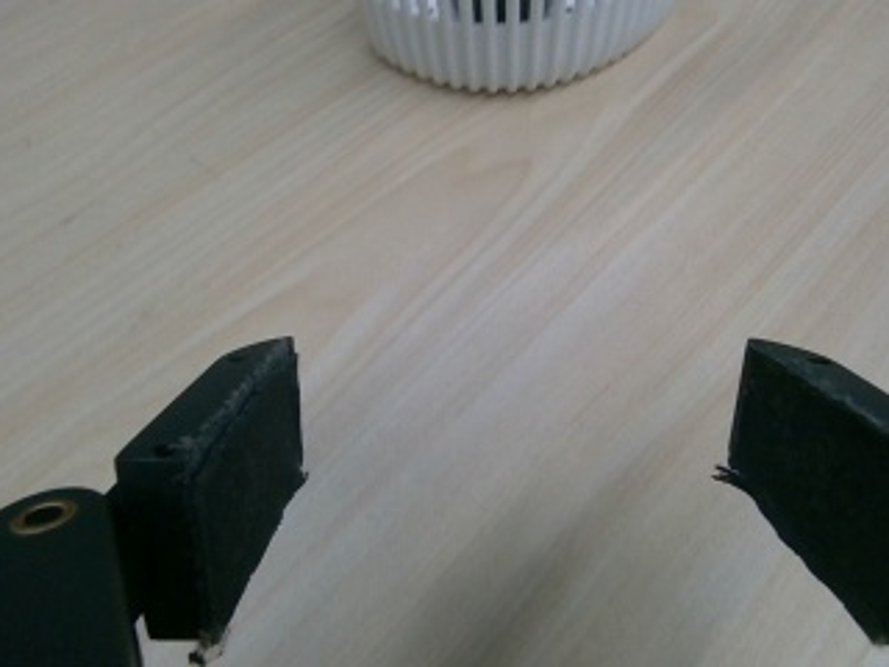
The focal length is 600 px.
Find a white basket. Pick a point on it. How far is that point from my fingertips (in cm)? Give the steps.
Where the fingertips would meet: at (518, 368), depth ~ 11.2 cm
White basket: at (479, 45), depth ~ 20.9 cm
Ahead = object depth - fingertip depth = 20.9 - 11.2 = 9.7 cm
Right of the fingertips ~ -0.4 cm
Down from the fingertips ~ -10.7 cm
Straight-line distance = sqrt(ahead**2 + right**2 + down**2) = sqrt(9.7**2 + (-0.4)**2 + (-10.7)**2) = 14.4 cm
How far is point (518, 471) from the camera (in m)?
0.156
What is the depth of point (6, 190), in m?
0.223
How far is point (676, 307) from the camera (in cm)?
17.8
